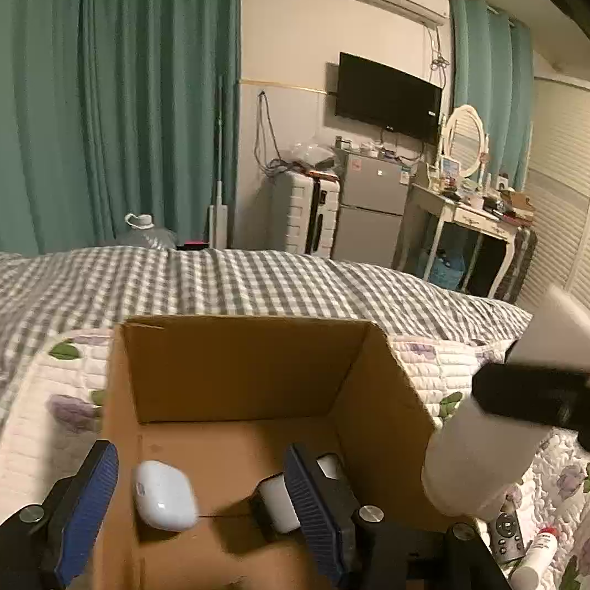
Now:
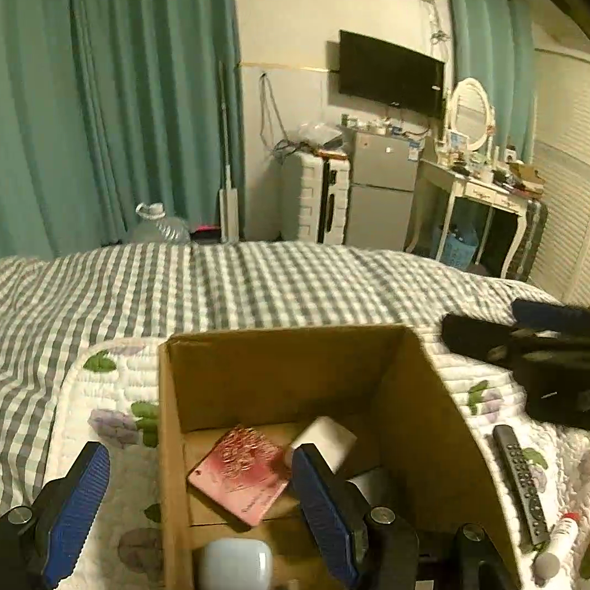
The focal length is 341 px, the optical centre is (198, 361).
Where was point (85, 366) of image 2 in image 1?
[50, 352]
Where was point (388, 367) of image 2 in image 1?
[352, 367]
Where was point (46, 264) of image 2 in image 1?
[27, 261]
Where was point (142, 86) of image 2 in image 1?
[141, 97]
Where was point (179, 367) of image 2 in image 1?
[134, 351]
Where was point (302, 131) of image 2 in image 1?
[295, 150]
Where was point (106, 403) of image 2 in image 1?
[66, 389]
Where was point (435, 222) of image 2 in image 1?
[422, 247]
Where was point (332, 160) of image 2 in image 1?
[323, 181]
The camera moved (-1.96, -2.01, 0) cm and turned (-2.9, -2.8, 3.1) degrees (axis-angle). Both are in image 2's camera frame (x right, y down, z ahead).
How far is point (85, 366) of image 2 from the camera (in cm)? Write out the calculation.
Match in image 1: (50, 352)
Lens distortion: too large to triangulate
Depth ≈ 30.3 cm
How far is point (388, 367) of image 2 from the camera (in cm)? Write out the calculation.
Match in image 1: (352, 367)
Lens distortion: too large to triangulate
Depth ≈ 24.6 cm
